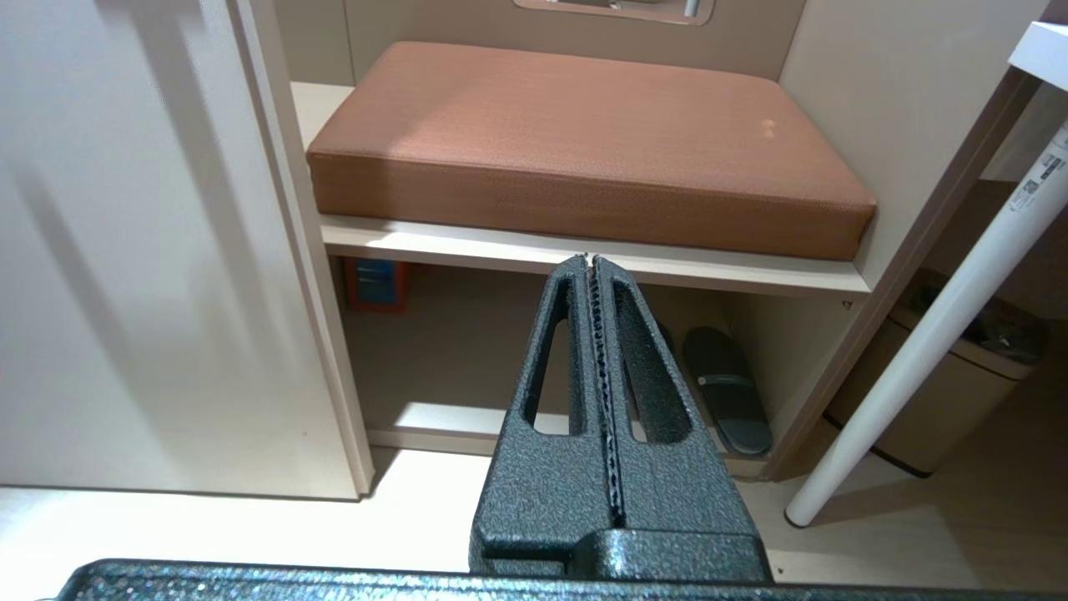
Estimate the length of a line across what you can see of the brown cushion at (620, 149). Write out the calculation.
Physical span ≈ 66.1 cm
Endpoints: (327, 123), (851, 171)
Span in the image = √((851 − 327)² + (171 − 123)²) = 526 px
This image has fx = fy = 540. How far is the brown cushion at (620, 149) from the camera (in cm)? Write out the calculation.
Distance = focal length × physical span ÷ span in the image = 540 × 66.1 ÷ 526 = 67.9 cm
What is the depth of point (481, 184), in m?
0.640
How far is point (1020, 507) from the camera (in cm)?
91.5
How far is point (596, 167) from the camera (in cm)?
63.5
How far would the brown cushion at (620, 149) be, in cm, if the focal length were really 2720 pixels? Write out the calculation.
Distance = focal length × physical span ÷ span in the image = 2720 × 66.1 ÷ 526 = 341.8 cm
